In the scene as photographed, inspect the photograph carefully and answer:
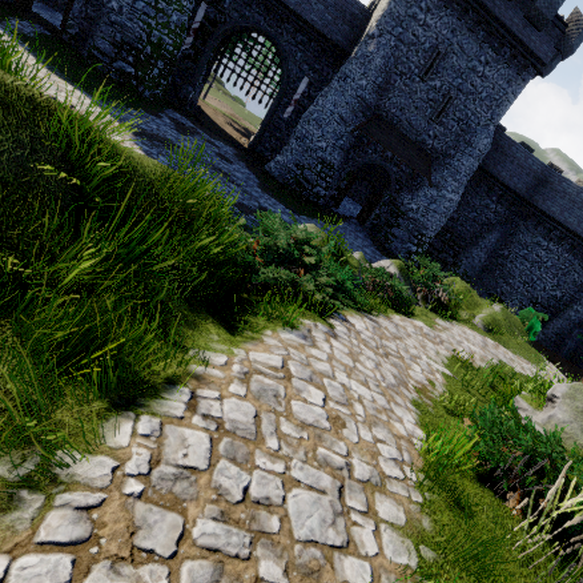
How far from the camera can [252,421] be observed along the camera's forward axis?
3594mm

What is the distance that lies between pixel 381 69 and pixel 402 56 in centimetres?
149

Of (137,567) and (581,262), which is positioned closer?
(137,567)

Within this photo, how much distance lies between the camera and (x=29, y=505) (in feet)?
7.99

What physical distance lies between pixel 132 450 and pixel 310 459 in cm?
143

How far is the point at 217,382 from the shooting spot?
3833 mm

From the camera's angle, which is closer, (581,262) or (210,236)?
(210,236)

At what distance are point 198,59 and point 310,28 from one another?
23.6 feet

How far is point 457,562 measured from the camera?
3406 mm

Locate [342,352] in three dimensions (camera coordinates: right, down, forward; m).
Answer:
(0.75, 0.86, 5.95)

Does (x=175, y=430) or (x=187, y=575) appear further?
(x=175, y=430)

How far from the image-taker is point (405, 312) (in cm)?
1132

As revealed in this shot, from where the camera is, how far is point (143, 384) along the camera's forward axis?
351cm

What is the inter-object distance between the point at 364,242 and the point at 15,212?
23.5 metres

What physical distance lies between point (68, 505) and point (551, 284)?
31700 mm

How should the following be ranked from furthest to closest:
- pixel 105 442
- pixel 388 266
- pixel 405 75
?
pixel 405 75
pixel 388 266
pixel 105 442

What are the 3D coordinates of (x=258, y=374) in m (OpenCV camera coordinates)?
(-0.29, 0.81, 4.17)

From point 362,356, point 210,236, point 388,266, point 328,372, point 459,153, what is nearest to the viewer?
point 328,372

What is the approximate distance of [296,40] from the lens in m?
27.4

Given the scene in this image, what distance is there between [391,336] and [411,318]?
125 inches

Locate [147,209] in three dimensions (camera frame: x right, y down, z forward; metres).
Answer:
(-1.67, -0.96, 5.34)

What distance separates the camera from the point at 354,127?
26.1 m

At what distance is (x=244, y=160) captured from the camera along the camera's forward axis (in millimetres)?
26535
